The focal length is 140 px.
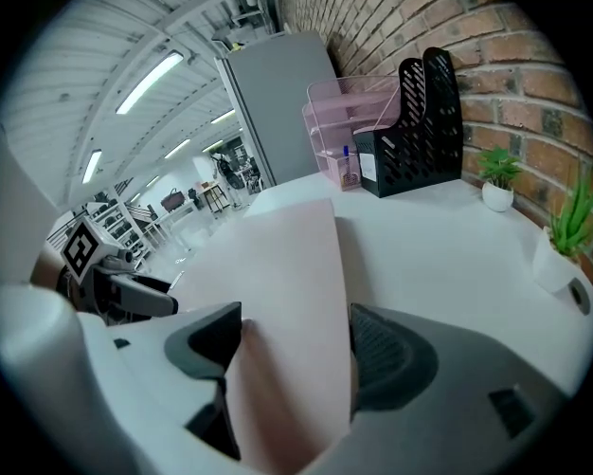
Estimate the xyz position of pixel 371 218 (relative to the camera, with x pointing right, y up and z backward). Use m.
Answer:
(0.125, 0.031, -0.220)

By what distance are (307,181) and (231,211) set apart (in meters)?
3.477

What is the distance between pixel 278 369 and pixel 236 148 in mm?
5062

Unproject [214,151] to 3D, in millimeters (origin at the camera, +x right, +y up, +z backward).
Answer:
(-2570, 2712, -3718)

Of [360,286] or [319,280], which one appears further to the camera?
[360,286]

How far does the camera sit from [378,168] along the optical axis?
229 millimetres

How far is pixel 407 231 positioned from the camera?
170 mm

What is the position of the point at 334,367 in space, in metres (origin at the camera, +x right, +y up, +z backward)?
(0.021, -0.072, -0.062)

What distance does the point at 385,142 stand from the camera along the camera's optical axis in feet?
0.657

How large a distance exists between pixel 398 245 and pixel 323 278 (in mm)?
124

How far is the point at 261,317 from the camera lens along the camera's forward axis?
0.096 metres

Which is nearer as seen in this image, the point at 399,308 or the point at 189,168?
the point at 399,308

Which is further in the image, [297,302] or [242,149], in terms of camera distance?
[242,149]

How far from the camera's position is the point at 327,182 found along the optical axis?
1.441 feet

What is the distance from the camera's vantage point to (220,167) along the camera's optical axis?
3.012m

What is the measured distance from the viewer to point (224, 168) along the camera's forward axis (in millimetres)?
3082

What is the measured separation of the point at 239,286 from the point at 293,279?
4.8 cm

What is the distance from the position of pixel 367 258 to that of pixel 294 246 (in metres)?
0.094

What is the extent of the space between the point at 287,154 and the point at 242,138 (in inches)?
166.65

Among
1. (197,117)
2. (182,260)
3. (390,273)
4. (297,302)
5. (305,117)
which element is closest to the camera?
(297,302)

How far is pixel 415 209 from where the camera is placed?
0.201 meters

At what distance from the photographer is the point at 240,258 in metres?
0.137

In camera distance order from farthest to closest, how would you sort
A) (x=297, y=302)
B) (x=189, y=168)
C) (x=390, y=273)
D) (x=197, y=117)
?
(x=189, y=168), (x=197, y=117), (x=390, y=273), (x=297, y=302)
